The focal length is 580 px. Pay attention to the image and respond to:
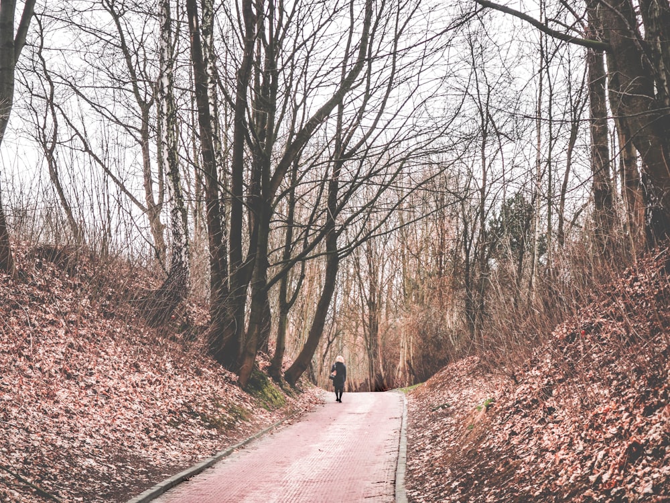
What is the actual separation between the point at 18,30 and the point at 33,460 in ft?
33.3

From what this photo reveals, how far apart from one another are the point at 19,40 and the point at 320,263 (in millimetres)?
22571

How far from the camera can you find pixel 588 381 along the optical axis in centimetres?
755

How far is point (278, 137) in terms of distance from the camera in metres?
15.2

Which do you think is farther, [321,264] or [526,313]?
[321,264]

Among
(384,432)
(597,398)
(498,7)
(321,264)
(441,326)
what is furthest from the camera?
(321,264)

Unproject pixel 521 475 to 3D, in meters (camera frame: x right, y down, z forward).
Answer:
(2.24, 2.69, 7.00)

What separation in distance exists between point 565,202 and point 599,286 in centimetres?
542

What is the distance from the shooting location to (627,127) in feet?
27.9

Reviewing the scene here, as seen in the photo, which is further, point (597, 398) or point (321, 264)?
point (321, 264)

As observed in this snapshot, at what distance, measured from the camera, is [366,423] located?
16.1 meters

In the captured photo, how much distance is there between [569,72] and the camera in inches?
520

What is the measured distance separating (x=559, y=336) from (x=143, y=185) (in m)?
13.3

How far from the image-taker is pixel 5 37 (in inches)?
478

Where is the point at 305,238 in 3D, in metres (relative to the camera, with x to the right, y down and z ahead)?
(-0.90, -0.40, 18.03)

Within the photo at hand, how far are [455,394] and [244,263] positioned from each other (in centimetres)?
760

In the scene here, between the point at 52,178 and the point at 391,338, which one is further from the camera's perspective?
the point at 391,338

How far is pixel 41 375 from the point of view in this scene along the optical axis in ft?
32.1

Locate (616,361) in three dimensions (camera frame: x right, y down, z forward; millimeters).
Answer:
(3689, 1443, 7633)

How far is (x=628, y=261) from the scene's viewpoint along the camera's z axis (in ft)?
29.6

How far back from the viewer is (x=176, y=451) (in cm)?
1027

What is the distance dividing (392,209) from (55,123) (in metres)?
12.7

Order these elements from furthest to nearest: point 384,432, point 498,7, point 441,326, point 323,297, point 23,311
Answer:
point 441,326, point 323,297, point 384,432, point 23,311, point 498,7
